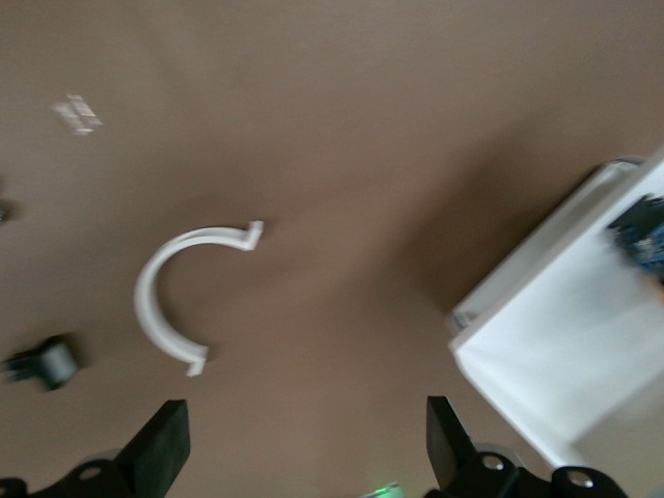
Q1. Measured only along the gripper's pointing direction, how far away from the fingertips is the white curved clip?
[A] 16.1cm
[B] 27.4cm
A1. B

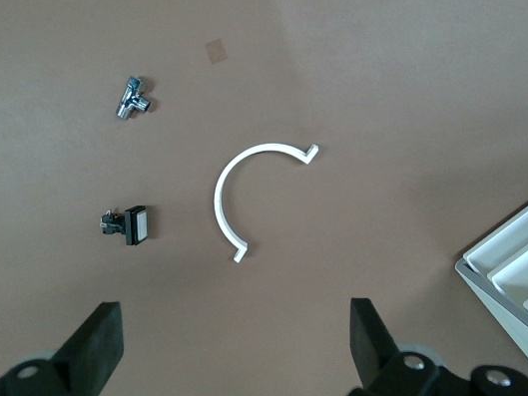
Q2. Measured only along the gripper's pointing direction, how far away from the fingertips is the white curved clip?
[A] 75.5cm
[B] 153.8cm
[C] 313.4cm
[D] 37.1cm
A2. D

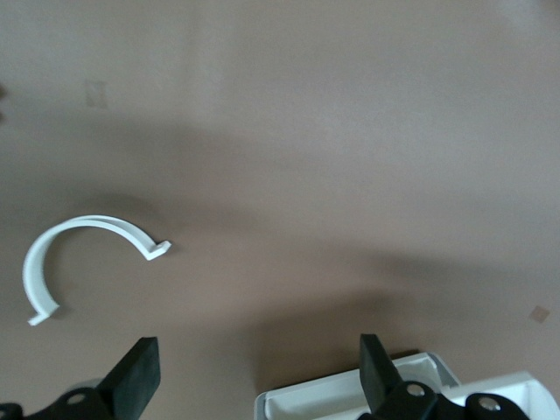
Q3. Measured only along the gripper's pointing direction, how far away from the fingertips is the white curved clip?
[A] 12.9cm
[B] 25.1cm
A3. B

